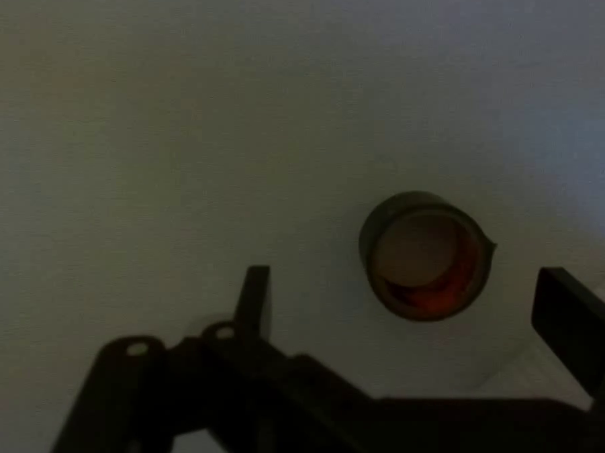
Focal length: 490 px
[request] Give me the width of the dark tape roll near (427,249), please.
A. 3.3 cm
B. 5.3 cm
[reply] B
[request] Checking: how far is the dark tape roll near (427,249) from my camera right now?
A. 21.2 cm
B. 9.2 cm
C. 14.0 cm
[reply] A
